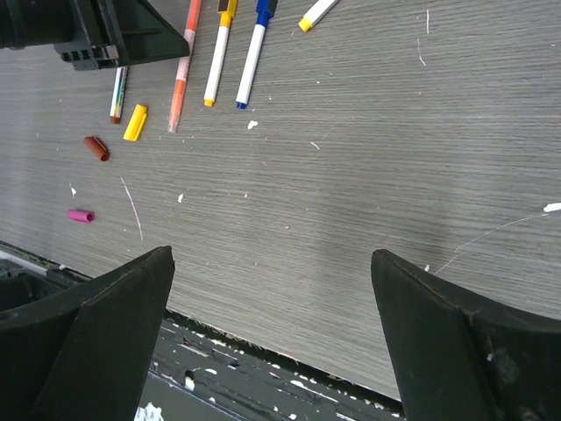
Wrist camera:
depth of the spot at column 250, row 296
Around 30.6cm.
Find the depth of the spot at column 343, row 159.
Around 26.4cm.
Which one is more distant from the lens: the spot at column 208, row 405 or the spot at column 558, row 105?
The spot at column 208, row 405.
Along the viewing direction, how far away is the spot at column 351, row 378?
Around 26.0cm.
Range to the spot at column 316, row 392?
Around 27.4cm.
How distant is the spot at column 208, row 405 from the spot at column 250, row 296?
Around 11.9cm.
What's the distance between the spot at column 308, row 127 and the spot at column 316, row 392?
Around 21.3cm.
Does the spot at column 308, row 127 fall at a range of less than 40cm from the camera? (yes/no)
Yes.
